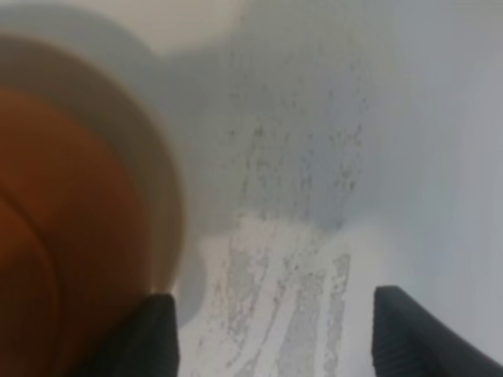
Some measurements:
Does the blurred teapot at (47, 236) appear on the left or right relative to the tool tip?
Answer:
left
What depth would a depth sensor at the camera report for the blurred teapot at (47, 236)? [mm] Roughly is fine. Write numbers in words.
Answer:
one hundred four millimetres
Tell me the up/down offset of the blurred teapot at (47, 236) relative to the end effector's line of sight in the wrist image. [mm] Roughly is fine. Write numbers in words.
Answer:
up: twenty-five millimetres
